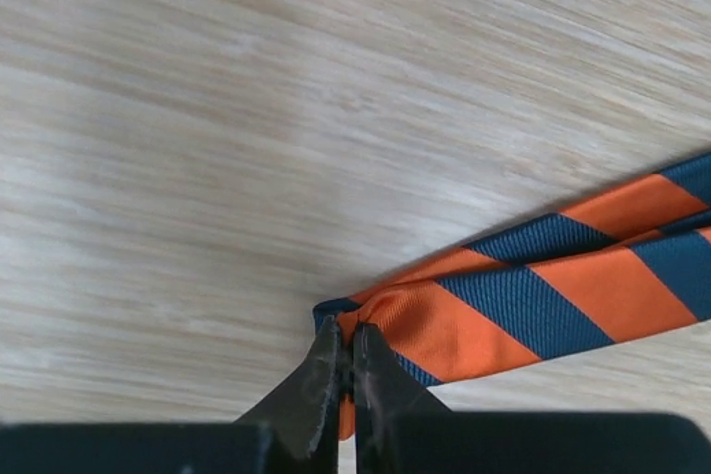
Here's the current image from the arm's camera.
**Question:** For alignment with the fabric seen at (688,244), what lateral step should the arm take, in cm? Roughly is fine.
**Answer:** Something like 11 centimeters to the right.

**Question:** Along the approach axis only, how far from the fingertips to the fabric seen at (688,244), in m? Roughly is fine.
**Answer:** Around 0.03 meters to go.

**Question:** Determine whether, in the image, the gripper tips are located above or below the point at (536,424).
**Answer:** The gripper tips appear above the point at (536,424) in the image.

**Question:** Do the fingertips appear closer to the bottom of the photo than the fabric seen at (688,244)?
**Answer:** Yes.

